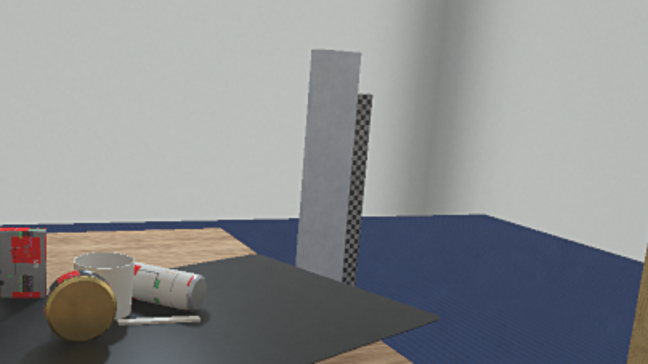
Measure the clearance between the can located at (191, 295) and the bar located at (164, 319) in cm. 1.5
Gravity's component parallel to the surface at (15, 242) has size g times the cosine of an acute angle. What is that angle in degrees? 0
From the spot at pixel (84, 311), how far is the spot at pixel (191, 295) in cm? 16.8
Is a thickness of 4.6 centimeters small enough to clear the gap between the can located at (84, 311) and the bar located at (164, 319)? Nope.
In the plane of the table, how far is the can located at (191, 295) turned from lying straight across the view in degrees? 19
